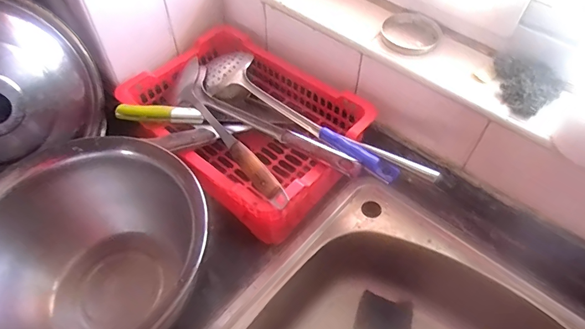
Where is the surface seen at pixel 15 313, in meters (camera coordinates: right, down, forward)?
(-0.324, 0.175, 0.477)

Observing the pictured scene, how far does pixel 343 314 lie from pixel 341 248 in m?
0.111

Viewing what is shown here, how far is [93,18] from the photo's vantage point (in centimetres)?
64.5

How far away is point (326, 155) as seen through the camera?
1.844 feet

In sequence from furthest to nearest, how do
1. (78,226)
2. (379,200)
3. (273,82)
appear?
(273,82) > (379,200) > (78,226)

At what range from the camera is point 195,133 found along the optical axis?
59.2 centimetres

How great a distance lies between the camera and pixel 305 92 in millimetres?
719

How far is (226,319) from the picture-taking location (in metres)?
0.538

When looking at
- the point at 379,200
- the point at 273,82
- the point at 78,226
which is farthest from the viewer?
the point at 273,82

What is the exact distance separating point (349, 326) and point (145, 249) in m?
0.361

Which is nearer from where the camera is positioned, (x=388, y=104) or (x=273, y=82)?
(x=388, y=104)

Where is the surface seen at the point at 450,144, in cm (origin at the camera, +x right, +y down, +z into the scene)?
(22.6, -2.8, 58.4)

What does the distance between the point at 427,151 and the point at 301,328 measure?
1.164 feet

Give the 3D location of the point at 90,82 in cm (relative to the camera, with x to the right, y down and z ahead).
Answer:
(-31.9, -12.9, 64.0)

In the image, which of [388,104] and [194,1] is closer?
[388,104]

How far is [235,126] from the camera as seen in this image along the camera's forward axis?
64.8 centimetres

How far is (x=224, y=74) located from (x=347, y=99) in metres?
0.206

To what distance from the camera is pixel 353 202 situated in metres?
0.642

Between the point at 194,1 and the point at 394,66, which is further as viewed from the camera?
the point at 194,1

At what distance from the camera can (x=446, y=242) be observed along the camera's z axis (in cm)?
61.8

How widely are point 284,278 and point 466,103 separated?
34.4 cm

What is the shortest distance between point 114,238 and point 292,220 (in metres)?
0.260

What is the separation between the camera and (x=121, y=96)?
660mm
